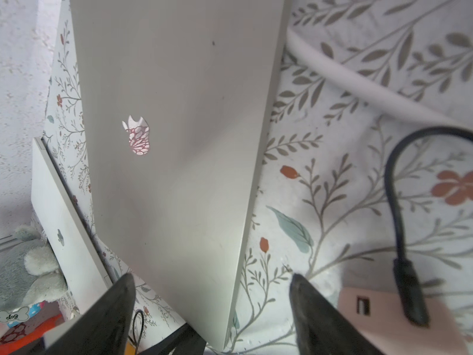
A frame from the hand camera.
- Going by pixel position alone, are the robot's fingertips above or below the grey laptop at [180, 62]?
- Below
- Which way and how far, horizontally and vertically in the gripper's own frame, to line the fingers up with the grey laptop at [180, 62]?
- Left: 21 mm, up: 91 mm
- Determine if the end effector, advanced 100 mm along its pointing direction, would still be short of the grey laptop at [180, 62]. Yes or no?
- No
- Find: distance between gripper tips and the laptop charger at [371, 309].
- 73 mm
